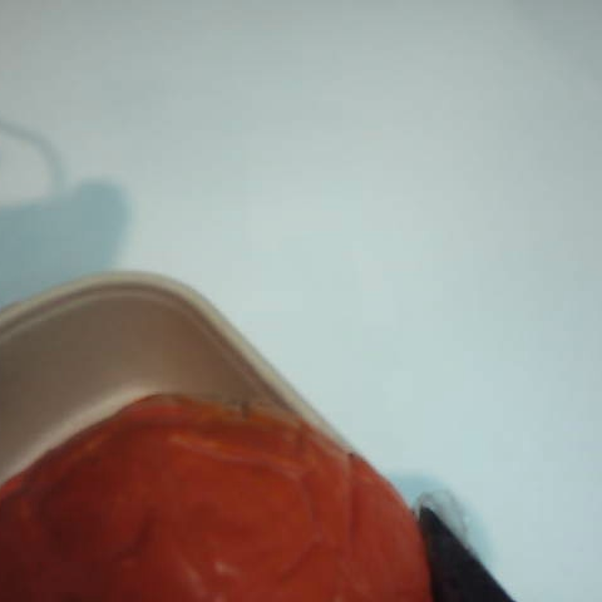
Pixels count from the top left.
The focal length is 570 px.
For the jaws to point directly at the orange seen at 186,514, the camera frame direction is up.
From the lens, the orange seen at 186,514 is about 67 millimeters away.
